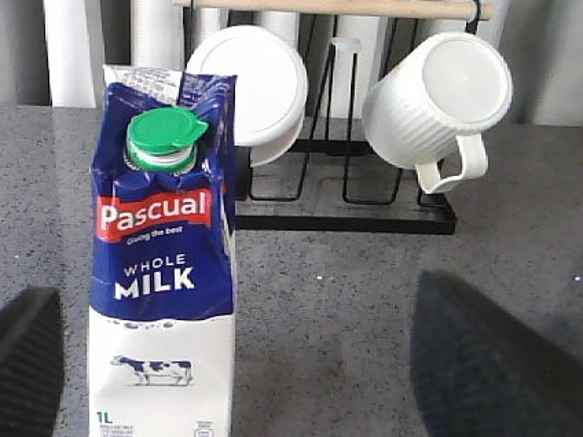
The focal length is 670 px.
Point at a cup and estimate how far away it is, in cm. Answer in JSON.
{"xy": [433, 106], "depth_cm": 45.6}
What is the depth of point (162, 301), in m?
0.304
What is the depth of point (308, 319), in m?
0.465
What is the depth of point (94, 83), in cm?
68.2
